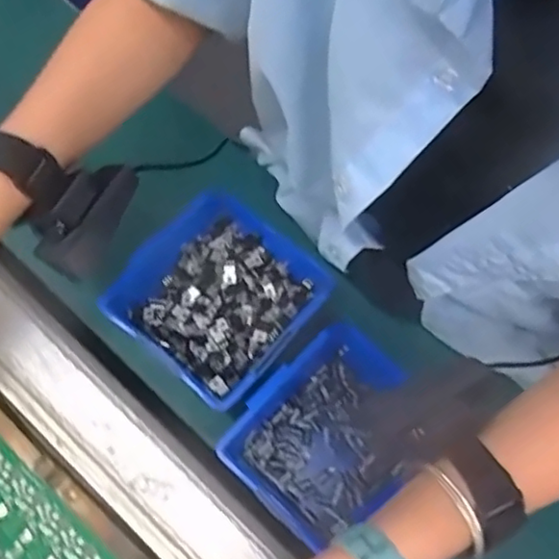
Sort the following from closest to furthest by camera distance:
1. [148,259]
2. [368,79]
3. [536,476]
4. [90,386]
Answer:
[368,79]
[536,476]
[90,386]
[148,259]

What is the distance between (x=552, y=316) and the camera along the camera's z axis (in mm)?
419

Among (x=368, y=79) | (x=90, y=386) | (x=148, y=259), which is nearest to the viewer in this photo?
(x=368, y=79)

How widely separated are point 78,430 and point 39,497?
44 millimetres

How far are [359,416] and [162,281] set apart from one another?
180 millimetres

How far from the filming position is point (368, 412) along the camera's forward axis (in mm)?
479

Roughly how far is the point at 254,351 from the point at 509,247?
0.737 ft

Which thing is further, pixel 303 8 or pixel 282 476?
pixel 282 476

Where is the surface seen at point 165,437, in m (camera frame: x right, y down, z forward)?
(-0.067, 0.092, 0.369)

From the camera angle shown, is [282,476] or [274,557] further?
[282,476]

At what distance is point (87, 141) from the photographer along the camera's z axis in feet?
1.238

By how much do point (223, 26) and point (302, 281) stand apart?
0.195 m

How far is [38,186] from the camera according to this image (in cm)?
34.8

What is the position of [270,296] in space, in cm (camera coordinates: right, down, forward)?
(-0.7, 1.3, 48.6)

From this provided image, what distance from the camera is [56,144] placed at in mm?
361

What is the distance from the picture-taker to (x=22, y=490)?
361 mm

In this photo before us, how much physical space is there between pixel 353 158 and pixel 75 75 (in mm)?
171

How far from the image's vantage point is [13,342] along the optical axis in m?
0.372

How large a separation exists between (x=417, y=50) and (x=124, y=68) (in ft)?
0.605

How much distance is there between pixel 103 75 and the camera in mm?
372

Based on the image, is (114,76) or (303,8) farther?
(114,76)

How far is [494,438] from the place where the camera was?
0.343 meters

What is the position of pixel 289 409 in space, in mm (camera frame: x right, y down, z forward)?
(7, 97, 473)
